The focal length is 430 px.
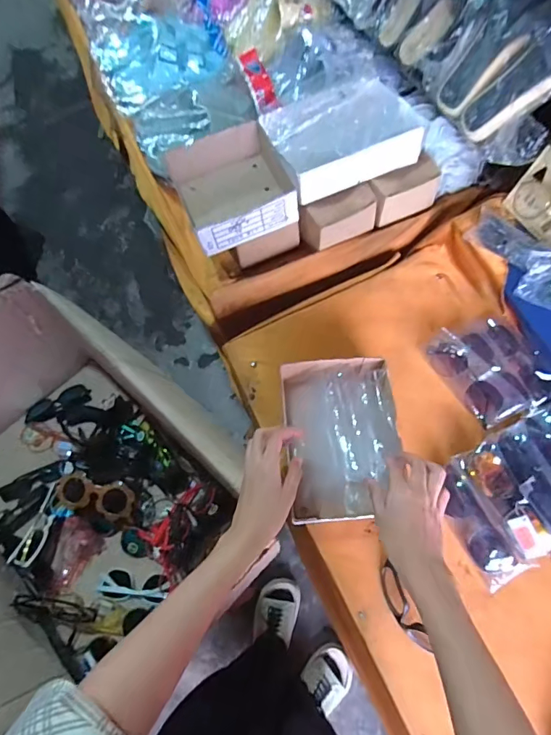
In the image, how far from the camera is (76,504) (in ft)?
2.313

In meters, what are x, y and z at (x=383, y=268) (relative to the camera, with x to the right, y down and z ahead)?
(0.184, -0.170, 0.738)

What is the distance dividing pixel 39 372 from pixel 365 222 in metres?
0.655

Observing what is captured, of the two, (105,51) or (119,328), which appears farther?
(119,328)

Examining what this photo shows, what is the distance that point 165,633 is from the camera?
353mm

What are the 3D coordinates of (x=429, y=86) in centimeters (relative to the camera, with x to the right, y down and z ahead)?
(26.1, -47.7, 73.0)

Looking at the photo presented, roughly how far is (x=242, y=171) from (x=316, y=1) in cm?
49.5

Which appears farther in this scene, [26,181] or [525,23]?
[26,181]

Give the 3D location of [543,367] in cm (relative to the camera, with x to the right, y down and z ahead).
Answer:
(38.9, 0.1, 62.6)

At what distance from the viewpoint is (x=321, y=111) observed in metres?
0.678

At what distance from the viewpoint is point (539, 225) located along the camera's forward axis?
0.642 meters

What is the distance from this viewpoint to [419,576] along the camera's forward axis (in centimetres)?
39.6

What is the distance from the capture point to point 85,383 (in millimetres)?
850

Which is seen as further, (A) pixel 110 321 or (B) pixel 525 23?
(A) pixel 110 321

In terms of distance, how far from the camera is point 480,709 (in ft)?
1.033

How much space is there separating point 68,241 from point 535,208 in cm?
162.2

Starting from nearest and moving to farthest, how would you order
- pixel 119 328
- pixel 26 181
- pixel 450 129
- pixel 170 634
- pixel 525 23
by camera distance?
pixel 170 634 < pixel 525 23 < pixel 450 129 < pixel 119 328 < pixel 26 181

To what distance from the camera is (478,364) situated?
0.610 meters

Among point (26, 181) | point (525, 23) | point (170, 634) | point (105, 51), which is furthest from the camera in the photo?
point (26, 181)

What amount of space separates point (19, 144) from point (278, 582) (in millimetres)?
2009

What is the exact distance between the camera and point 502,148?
2.103 feet

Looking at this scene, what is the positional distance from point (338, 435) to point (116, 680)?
0.347 meters

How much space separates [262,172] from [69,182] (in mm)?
1470
